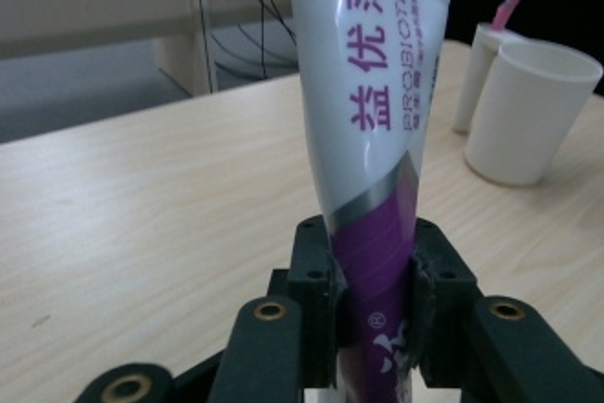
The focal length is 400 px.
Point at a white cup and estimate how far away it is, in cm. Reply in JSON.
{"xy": [544, 77], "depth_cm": 27.1}
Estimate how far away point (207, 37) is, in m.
1.541
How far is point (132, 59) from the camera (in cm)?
208.3
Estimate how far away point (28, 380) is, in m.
0.188
